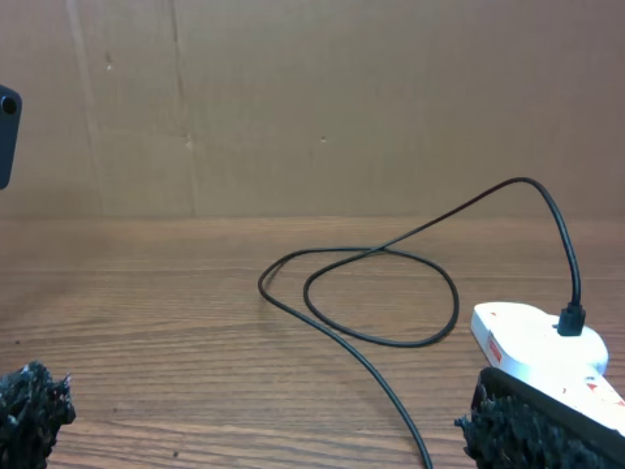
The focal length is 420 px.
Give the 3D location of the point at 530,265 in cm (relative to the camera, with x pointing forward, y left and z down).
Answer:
(50.9, -24.8, 3.5)

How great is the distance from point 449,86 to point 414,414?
0.420 metres

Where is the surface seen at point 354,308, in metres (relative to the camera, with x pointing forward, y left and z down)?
(0.429, -0.041, 0.073)

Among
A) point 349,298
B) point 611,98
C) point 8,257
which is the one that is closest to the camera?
point 349,298

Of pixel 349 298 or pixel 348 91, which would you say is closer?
pixel 349 298

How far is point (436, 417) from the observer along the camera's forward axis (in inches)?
12.28

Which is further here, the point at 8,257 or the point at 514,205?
the point at 514,205

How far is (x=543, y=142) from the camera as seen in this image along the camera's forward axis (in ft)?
1.954

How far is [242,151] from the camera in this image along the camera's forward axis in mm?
595

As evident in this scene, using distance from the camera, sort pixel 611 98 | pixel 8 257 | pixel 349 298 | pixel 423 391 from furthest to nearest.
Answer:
pixel 611 98, pixel 8 257, pixel 349 298, pixel 423 391

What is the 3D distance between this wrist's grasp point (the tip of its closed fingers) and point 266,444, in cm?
22.2

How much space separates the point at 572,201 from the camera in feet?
2.071

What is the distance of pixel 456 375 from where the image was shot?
350 millimetres

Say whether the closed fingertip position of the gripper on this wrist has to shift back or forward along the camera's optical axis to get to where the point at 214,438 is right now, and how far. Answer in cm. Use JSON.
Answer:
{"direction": "forward", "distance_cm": 19.4}

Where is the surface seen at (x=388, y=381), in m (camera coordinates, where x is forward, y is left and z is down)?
(0.343, -0.060, 0.116)

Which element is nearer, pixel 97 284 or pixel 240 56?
pixel 97 284

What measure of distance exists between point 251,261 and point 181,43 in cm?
29.8

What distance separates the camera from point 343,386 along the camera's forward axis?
0.336m

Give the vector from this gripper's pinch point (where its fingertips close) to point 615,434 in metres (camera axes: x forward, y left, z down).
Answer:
(-0.025, -0.056, -0.004)

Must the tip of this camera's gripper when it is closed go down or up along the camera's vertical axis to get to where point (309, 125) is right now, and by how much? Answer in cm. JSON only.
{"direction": "up", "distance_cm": 18.3}

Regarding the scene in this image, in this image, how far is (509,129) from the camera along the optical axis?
587 mm

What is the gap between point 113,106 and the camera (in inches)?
22.23

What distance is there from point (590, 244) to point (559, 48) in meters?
0.243

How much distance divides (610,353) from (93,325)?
0.465 m

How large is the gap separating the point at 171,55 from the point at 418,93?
32.8cm

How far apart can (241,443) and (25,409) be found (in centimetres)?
23.9

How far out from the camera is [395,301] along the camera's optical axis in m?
0.440
